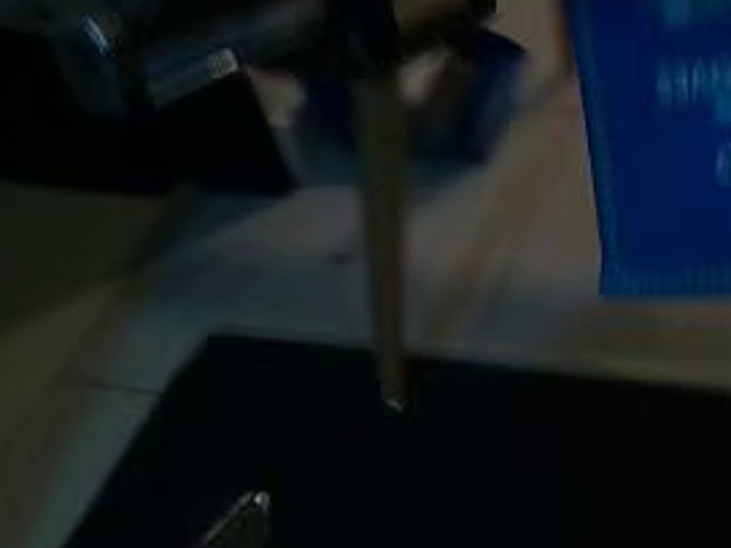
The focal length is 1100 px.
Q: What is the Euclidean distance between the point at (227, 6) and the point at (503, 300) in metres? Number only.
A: 0.794
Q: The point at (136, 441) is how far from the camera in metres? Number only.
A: 0.962
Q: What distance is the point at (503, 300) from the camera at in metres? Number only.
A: 0.953
